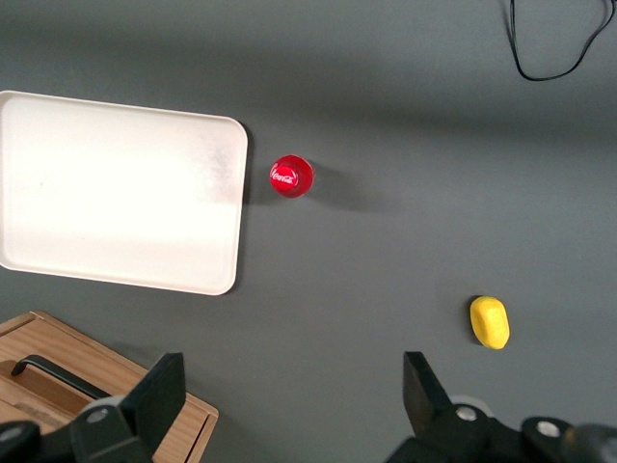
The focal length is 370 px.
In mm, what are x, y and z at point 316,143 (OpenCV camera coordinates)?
(5, -129, 541)

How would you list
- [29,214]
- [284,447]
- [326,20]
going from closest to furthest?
1. [326,20]
2. [29,214]
3. [284,447]

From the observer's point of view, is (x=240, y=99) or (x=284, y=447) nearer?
(x=240, y=99)

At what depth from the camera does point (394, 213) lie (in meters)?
0.555

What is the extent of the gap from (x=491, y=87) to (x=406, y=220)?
223mm

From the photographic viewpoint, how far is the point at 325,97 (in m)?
0.531

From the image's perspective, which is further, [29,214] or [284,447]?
[284,447]

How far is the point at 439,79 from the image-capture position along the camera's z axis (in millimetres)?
525

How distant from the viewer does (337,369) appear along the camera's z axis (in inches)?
23.45

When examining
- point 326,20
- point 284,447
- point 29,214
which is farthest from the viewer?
point 284,447

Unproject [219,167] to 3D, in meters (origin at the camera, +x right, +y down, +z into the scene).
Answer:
(-0.138, -0.095, 0.547)

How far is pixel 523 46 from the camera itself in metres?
0.518

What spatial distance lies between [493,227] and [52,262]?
680 mm

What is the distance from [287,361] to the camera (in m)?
0.594

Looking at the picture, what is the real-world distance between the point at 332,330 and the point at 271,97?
0.363 m

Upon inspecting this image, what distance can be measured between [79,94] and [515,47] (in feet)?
2.051

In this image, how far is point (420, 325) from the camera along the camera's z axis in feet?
1.912

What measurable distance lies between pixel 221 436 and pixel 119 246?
35.5cm

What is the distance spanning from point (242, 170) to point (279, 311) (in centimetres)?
22.3

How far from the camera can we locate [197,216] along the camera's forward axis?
0.559 meters

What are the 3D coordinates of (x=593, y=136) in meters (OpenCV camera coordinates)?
(0.408, -0.139, 0.536)

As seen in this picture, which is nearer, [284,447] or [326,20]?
[326,20]

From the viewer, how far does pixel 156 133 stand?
54.0 cm
